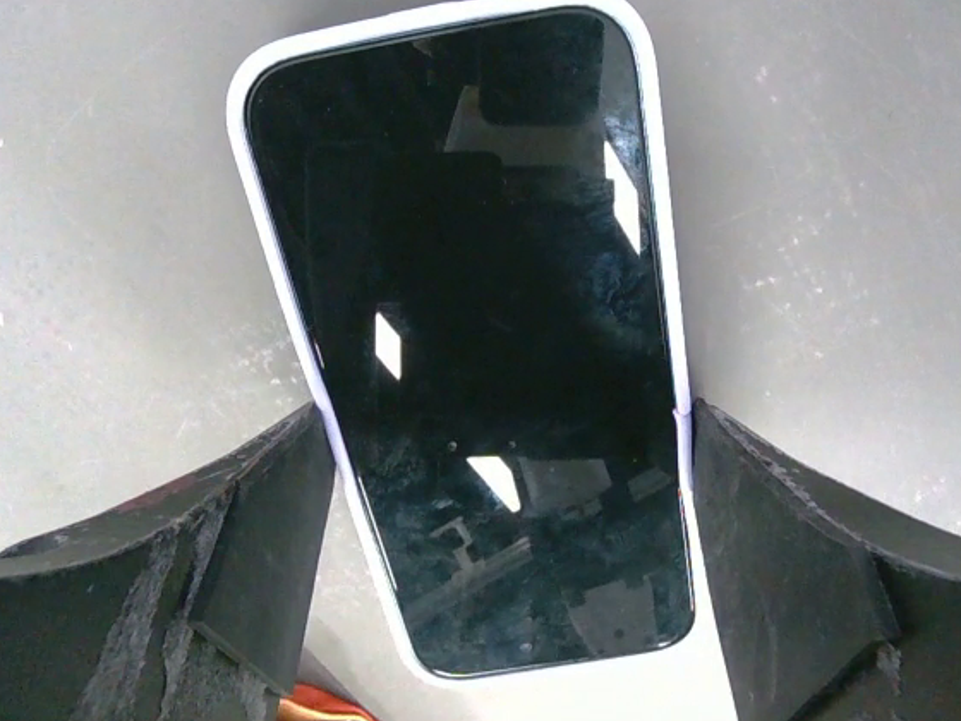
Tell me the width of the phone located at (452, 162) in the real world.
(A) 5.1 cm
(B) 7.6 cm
B

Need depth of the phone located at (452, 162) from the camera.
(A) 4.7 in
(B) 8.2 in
A

